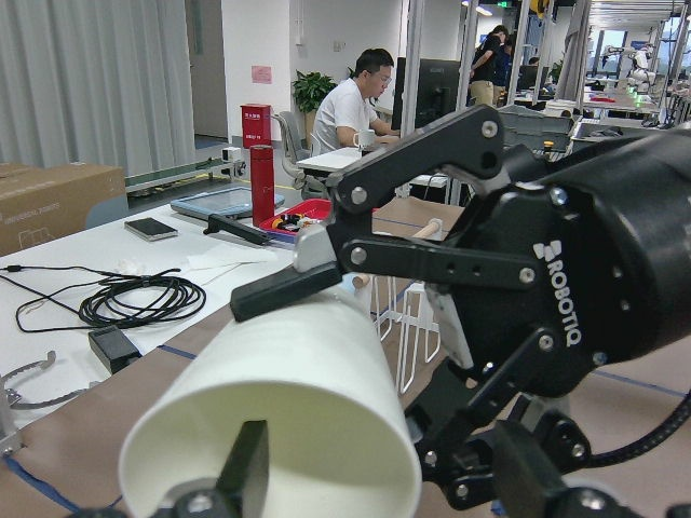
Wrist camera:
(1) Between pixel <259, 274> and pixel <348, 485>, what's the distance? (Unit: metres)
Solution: Somewhere around 0.977 metres.
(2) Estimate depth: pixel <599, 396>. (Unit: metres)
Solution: Roughly 0.638 metres.
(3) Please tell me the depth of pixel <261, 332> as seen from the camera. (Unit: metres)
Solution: Depth: 0.155 metres.
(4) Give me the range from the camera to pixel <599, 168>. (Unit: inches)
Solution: Somewhere near 6.8 inches.
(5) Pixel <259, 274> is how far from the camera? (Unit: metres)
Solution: The camera is 1.119 metres from pixel <259, 274>.
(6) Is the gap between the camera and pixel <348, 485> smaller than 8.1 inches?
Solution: Yes.
